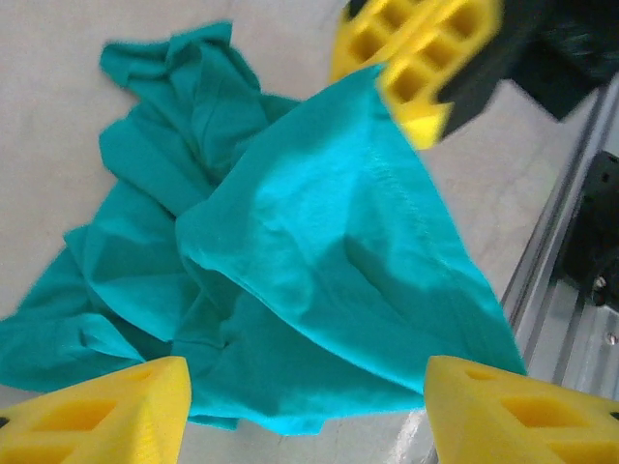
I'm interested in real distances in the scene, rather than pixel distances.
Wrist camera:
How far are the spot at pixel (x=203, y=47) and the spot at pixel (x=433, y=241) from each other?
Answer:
28.1 cm
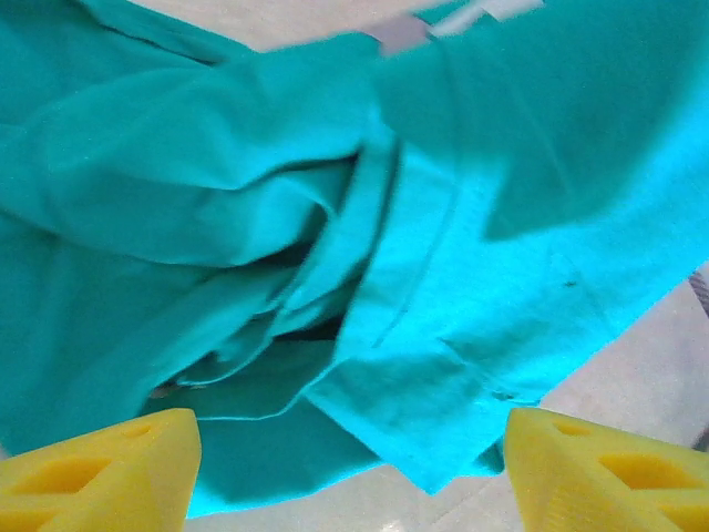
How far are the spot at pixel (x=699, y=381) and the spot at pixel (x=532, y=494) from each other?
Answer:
53.4 cm
